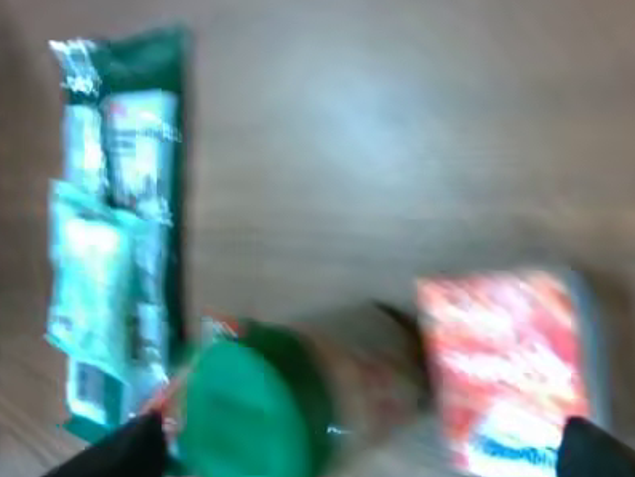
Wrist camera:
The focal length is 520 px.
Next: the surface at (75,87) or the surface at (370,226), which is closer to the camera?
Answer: The surface at (370,226), I think.
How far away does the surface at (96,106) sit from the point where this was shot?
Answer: Somewhere near 37.7 cm.
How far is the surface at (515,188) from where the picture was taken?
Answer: 19.5 cm, roughly.
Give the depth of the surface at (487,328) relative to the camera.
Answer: Its depth is about 17.7 cm.
